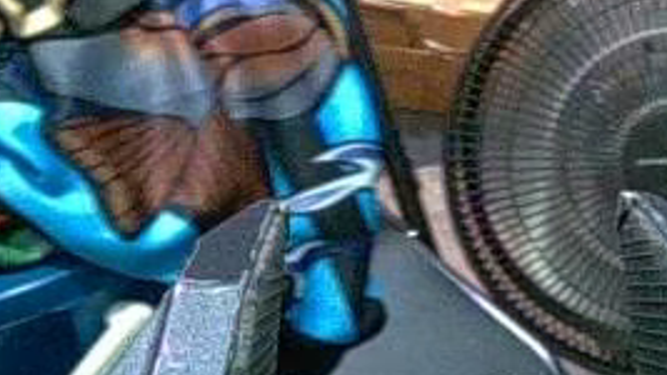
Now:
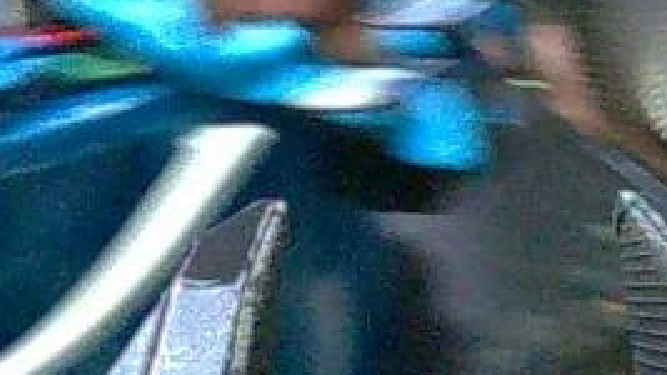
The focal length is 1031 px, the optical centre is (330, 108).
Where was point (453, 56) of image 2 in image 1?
[337, 241]
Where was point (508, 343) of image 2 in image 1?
out of view
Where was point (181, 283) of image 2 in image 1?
on the gripper
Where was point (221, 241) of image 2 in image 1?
on the gripper
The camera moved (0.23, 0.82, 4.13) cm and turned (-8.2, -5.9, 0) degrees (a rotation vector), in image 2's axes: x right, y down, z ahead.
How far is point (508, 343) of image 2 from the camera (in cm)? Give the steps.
Match in image 1: out of view, so can't triangulate
Depth ≈ 56.2 cm
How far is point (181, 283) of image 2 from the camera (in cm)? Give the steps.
Match in image 1: it moves with the camera, so can't triangulate
Depth ≈ 8.8 cm
